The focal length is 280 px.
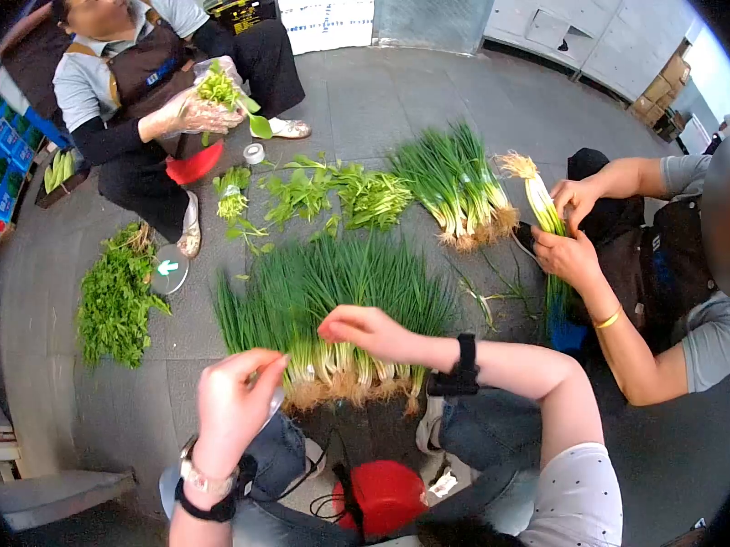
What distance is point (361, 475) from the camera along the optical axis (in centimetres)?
55.2

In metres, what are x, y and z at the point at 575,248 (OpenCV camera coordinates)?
(0.343, -0.043, 0.360)

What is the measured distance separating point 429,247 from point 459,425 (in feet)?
1.685

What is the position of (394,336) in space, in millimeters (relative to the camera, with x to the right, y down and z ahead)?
(35, 73, 320)

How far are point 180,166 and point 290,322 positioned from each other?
72.9cm

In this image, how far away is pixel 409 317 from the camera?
29.23 inches

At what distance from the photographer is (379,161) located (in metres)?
0.919

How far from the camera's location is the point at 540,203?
0.374 metres

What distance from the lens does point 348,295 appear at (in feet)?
2.170

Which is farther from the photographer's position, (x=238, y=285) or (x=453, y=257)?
(x=453, y=257)

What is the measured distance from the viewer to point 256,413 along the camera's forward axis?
0.202 m

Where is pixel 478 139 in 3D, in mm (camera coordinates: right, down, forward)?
(443, -525, 940)

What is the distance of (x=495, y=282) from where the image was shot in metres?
0.821

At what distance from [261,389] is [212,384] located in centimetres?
4.4

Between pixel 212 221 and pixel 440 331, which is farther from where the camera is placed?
pixel 212 221

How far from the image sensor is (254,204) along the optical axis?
85.5 cm

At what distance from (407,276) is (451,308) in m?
0.163

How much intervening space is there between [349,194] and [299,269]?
28.0cm

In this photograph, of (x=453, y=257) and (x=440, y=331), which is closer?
(x=440, y=331)

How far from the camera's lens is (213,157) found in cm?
90.5

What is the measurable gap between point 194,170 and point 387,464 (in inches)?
44.78
